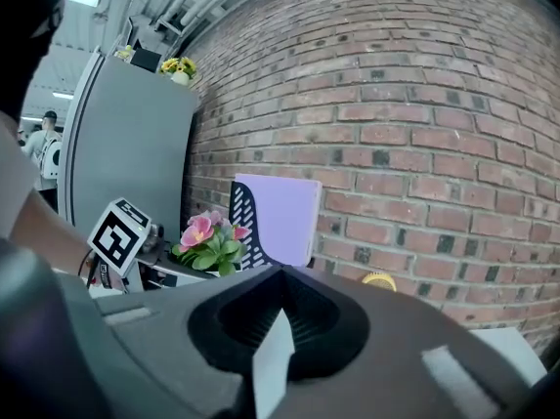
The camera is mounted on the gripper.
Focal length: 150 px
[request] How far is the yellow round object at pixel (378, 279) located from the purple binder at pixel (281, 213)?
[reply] about 10.3 in
